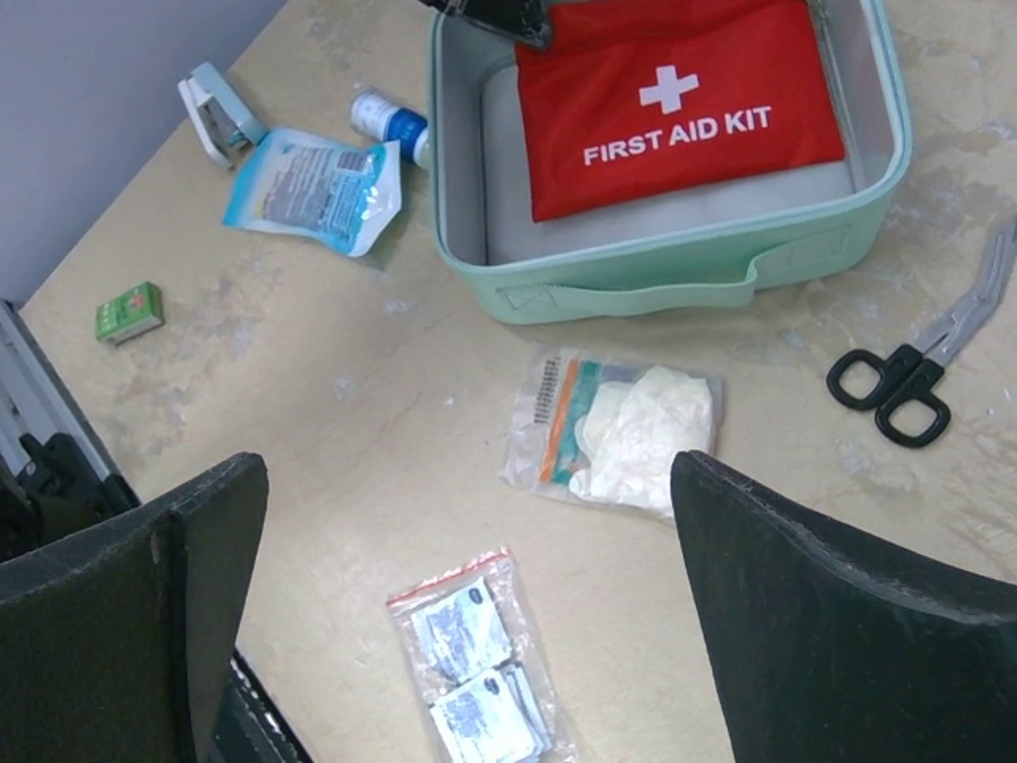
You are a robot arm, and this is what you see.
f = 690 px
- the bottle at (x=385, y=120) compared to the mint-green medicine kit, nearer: The mint-green medicine kit.
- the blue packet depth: 0.542 meters.
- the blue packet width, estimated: 0.079 meters.
